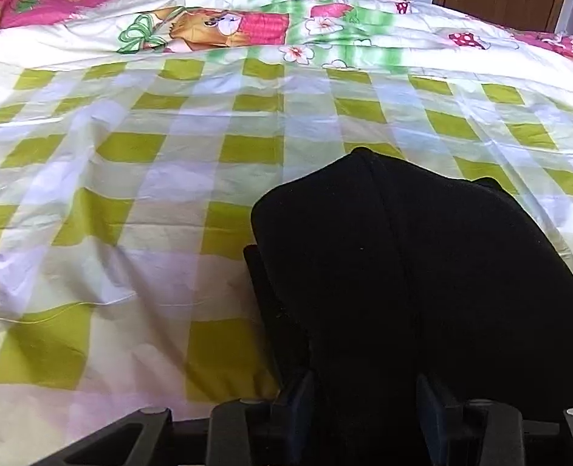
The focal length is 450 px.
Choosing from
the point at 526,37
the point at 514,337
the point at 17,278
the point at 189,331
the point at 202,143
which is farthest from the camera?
the point at 526,37

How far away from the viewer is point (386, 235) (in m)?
0.201

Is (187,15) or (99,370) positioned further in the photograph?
(187,15)

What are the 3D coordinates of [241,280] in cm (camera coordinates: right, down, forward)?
(-2.6, 2.7, 26.2)

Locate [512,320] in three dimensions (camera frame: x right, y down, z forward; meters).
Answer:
(0.090, 0.034, 0.163)

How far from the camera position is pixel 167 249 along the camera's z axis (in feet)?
0.913

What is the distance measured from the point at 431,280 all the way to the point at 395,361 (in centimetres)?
4.3

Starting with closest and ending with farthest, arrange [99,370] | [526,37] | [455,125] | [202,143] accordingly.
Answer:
[99,370] → [202,143] → [455,125] → [526,37]

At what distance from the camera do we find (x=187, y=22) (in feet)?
2.158

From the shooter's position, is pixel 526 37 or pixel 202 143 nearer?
pixel 202 143

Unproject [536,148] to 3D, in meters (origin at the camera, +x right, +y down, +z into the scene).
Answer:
(0.291, -0.107, 0.474)

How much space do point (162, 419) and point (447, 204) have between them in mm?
180

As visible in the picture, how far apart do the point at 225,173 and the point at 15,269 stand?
176mm

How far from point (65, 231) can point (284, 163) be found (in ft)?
0.603

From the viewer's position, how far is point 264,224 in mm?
210

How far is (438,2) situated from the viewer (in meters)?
2.546

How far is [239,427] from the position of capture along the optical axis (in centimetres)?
8.5

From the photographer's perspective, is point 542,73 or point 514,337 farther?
point 542,73

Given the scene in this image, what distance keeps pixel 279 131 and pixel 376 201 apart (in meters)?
0.224

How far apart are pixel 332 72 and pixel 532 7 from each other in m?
2.818

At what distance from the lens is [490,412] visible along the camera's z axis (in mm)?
85

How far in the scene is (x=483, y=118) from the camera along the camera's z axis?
522 mm

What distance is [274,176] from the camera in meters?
0.359
